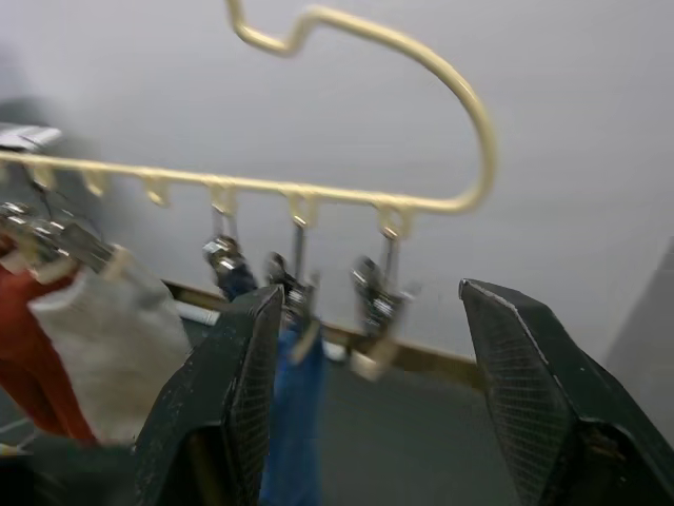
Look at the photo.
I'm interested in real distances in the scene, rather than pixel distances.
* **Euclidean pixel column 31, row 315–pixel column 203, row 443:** 26.9 cm
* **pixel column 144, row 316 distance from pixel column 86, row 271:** 5.0 cm
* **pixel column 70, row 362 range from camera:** 27.5 cm
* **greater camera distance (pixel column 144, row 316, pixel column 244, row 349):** pixel column 144, row 316
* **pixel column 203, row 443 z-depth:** 6.0 cm
